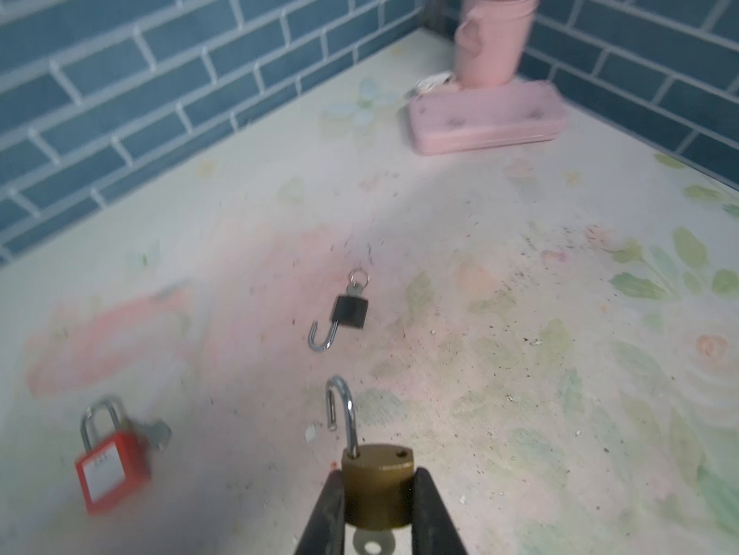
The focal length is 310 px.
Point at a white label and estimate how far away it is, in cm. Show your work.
Location: (103, 469)
Opposite edges: (93, 458), (114, 488)
Size in the image = √((114 - 93)² + (488 - 458)²) = 37 px
Real size ≈ 3.2 cm
Distance from the camera = focal length × real size / size in the image = 310 × 3.2 / 37 = 26.8 cm
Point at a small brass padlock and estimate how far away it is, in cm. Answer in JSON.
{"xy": [377, 465], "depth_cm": 8.6}
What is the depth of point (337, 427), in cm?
28.0
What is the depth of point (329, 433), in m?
0.278
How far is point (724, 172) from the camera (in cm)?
42.0
